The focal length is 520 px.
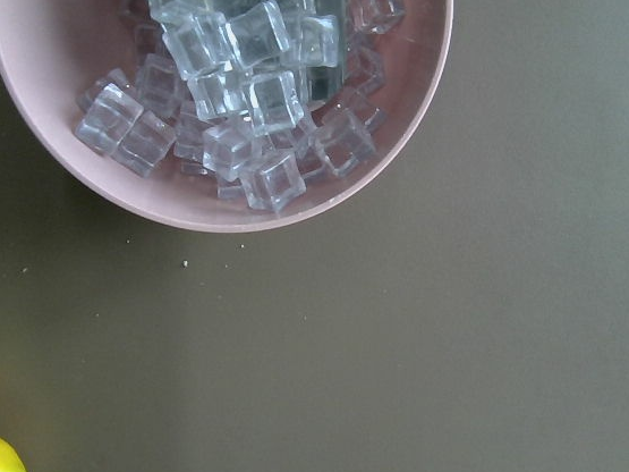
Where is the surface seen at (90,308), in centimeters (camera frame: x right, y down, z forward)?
(-14.3, 4.6, 33.2)

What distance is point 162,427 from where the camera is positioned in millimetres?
345

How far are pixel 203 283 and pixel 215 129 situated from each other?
0.394 ft

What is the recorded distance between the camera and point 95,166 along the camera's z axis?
0.244 m

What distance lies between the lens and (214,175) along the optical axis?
0.964ft

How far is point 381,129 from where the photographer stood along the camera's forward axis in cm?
26.5

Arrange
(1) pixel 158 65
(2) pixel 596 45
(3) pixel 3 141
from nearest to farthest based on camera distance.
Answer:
1. (1) pixel 158 65
2. (3) pixel 3 141
3. (2) pixel 596 45

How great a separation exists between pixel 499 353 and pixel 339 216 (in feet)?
0.473

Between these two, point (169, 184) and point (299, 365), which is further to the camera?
point (299, 365)

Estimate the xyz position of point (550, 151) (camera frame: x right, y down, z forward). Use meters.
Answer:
(0.154, -0.055, 0.344)

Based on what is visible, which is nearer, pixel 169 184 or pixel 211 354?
pixel 169 184

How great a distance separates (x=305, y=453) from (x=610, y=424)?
0.214 metres

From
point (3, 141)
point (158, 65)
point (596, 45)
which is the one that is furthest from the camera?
point (596, 45)

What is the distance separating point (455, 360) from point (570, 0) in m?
0.244

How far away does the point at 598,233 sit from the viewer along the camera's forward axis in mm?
353

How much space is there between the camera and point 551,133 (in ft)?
1.124

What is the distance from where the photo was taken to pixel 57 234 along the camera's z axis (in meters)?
0.325

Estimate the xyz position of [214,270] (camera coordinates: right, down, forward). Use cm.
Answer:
(-6.4, 2.2, 33.6)

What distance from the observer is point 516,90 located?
338 mm

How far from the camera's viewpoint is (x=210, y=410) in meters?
0.346

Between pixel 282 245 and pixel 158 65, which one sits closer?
pixel 158 65

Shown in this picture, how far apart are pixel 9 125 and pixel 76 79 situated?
0.080 metres

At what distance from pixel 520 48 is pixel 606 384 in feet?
0.772
